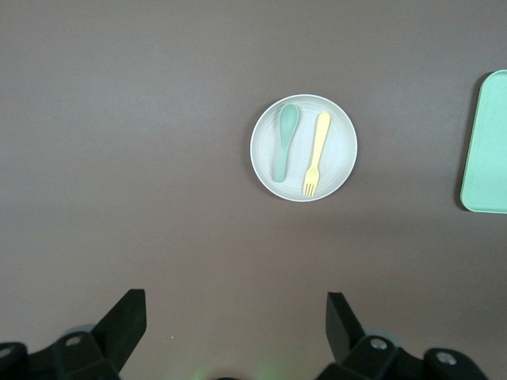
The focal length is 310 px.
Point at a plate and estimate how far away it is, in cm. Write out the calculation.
Location: (338, 156)
Edges: (303, 94), (303, 201)
Size in the image = 201 - 94 = 107 px
Real size ≈ 20.1 cm
Depth = focal length * real size / size in the image = 310 * 20.1 / 107 = 58.2 cm
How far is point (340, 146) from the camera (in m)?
0.588
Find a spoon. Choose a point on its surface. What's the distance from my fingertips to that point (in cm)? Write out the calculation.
Where the fingertips would meet: at (236, 309), depth ≈ 16.4 cm
Spoon: at (289, 114), depth ≈ 56.5 cm
Ahead = object depth - fingertip depth = 56.5 - 16.4 = 40.1 cm
Right of the fingertips ≈ 7.2 cm
Down from the fingertips ≈ -20.8 cm
Straight-line distance = sqrt(ahead^2 + right^2 + down^2) = sqrt(40.1^2 + 7.2^2 + (-20.8)^2) = 45.7 cm
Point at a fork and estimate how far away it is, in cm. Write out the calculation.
Location: (312, 176)
Edges: (308, 196), (326, 112)
Size in the image = sqrt((326 - 308)^2 + (196 - 112)^2) = 86 px
Real size ≈ 16.1 cm
Depth = focal length * real size / size in the image = 310 * 16.1 / 86 = 58.0 cm
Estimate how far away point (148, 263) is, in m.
0.646
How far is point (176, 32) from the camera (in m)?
0.562
